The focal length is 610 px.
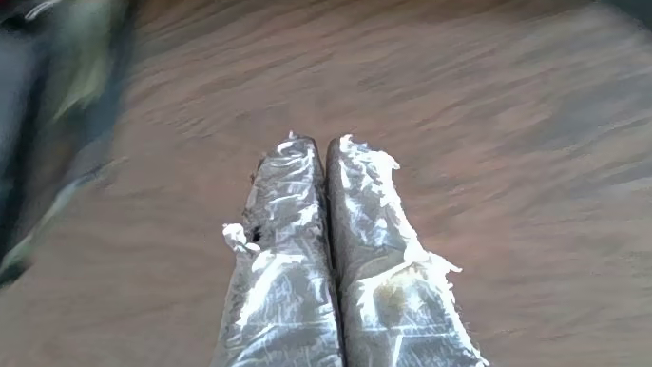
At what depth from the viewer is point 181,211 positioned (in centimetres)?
45.0

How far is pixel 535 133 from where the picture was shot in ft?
1.34

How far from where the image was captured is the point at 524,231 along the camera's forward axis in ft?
1.46

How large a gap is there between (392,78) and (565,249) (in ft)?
0.60

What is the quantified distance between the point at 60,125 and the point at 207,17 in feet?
0.47

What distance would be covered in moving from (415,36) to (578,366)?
31.2cm

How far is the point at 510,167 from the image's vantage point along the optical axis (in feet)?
1.38

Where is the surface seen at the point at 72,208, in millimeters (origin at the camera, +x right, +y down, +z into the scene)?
(-196, 19, 452)

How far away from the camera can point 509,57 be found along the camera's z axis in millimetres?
383

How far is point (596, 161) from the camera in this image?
41.6 cm

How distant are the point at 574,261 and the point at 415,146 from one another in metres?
0.15

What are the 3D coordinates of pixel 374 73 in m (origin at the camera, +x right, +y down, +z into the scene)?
(0.029, -0.069, 0.391)

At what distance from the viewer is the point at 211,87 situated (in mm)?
401

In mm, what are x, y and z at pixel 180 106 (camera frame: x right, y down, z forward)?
(-100, -53, 408)

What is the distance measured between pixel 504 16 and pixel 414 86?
0.214ft

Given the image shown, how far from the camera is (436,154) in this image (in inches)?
16.45

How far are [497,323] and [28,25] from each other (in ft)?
1.33

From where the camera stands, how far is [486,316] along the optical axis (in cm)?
48.8
